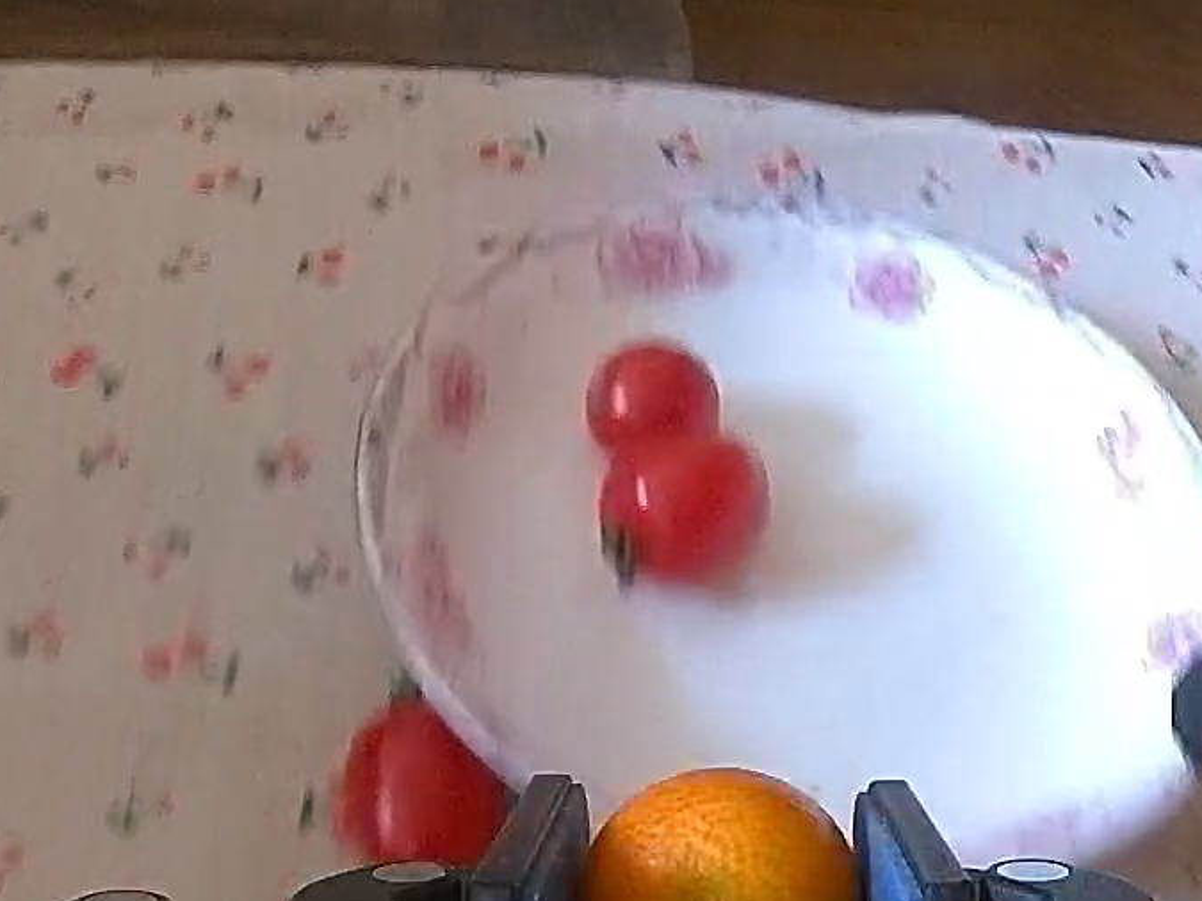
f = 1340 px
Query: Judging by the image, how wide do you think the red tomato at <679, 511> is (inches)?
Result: 1.3 in
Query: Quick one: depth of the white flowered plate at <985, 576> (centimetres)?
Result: 29.3 cm
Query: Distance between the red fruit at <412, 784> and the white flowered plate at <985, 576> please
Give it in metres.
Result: 0.138 m
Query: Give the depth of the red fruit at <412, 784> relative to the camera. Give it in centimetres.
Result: 21.6 cm
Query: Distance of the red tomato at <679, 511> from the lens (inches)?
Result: 10.1 in
